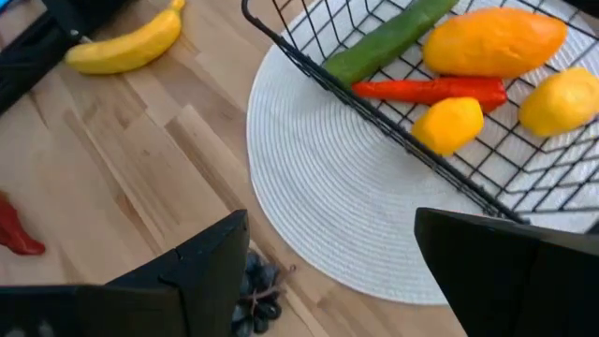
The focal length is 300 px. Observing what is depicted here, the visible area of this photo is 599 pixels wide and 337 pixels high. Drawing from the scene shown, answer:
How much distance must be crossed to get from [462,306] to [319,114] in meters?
0.28

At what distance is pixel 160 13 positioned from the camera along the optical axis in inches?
15.88

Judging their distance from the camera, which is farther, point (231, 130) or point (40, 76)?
point (40, 76)

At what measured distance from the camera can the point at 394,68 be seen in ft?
1.10

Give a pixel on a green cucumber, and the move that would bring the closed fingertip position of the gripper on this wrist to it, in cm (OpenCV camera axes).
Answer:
[393, 37], offset (8.2, -15.5, 20.3)

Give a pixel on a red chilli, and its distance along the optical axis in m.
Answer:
(430,91), 0.301 m

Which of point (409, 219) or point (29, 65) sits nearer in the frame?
point (409, 219)

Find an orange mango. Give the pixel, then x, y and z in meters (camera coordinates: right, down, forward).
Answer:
[491,42], at (0.165, -0.113, 0.265)

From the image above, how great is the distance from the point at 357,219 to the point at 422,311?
0.10 m

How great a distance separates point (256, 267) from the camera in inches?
11.07

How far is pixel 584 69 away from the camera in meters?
0.26

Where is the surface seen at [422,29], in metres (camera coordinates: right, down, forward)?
(0.124, -0.147, 0.315)

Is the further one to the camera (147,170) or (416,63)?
(147,170)

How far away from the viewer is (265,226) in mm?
322

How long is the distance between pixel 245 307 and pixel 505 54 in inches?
12.71

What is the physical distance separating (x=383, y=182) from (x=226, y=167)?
0.576 feet

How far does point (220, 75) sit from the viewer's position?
0.38m

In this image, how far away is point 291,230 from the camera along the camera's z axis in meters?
0.32

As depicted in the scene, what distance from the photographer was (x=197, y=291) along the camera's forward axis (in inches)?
2.54

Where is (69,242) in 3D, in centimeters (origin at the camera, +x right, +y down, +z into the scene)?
(-29.1, 9.0, 37.0)
